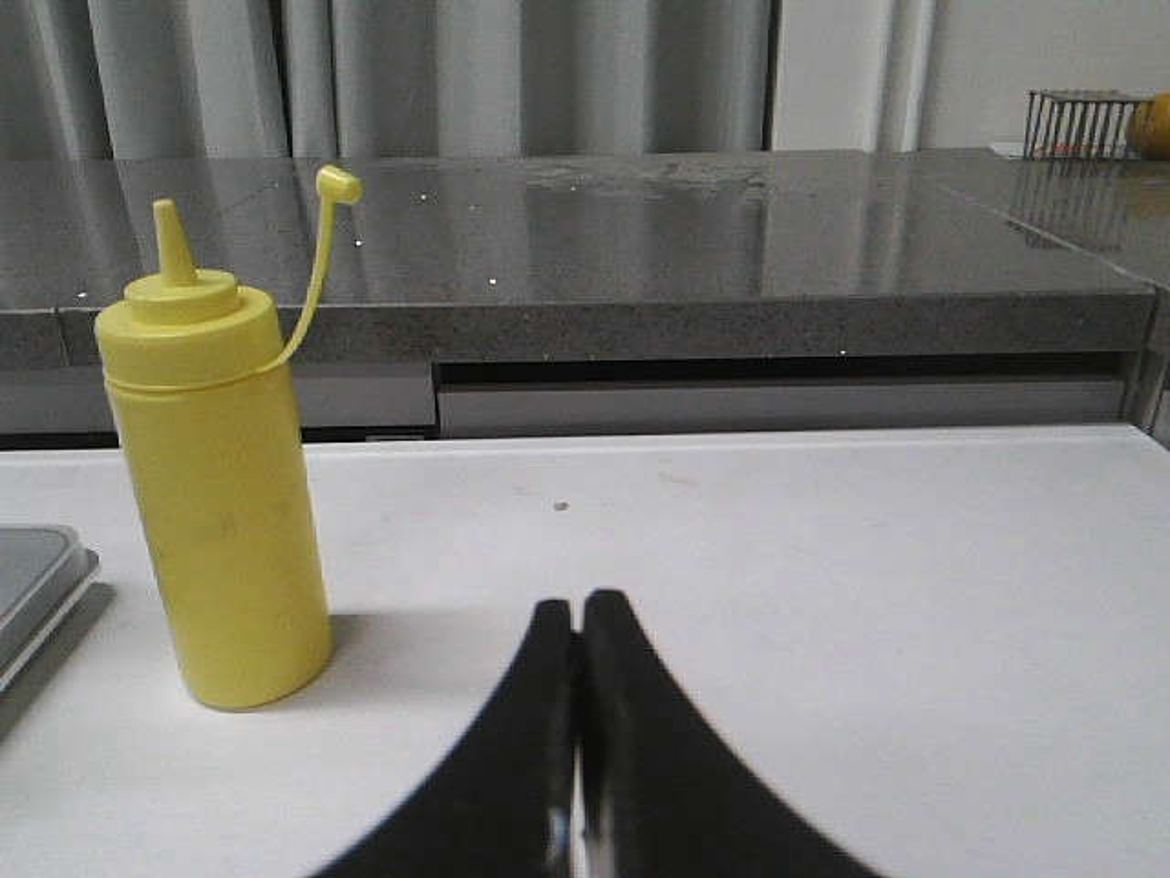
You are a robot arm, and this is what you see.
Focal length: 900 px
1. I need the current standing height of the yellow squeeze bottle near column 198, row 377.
0.178 metres.
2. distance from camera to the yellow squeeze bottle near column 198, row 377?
0.310 metres.
